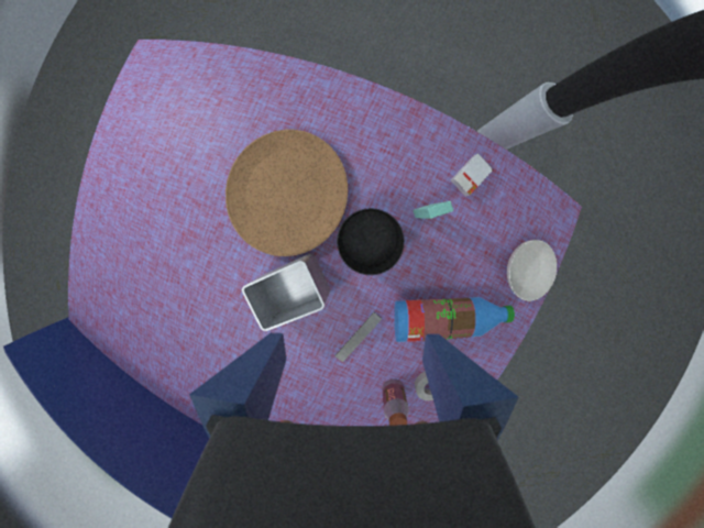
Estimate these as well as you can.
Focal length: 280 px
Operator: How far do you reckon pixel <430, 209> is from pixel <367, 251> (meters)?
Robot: Around 0.142 metres
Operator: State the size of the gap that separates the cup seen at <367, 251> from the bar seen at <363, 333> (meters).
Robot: Around 0.080 metres
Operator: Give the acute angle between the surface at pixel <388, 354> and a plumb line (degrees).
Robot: Around 90°
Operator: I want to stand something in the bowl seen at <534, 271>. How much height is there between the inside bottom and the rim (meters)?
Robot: Around 0.030 metres
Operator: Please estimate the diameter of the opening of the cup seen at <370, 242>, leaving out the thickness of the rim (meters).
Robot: Around 0.089 metres
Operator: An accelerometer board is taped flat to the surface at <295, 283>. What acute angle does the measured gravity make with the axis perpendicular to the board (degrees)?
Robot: Around 0°
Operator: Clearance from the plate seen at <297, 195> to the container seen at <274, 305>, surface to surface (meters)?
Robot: Around 0.006 metres
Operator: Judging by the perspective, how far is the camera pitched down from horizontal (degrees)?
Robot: Around 80°
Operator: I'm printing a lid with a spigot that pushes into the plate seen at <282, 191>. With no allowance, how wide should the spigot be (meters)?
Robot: Around 0.202 metres
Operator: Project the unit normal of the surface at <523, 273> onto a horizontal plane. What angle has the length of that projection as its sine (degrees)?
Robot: Around 0°
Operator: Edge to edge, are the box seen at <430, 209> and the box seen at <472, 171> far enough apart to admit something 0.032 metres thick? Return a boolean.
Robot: True
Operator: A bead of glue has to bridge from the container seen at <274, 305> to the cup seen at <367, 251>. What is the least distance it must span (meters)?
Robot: Around 0.048 metres
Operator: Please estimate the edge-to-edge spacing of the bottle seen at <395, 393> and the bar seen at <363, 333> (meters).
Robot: Around 0.091 metres
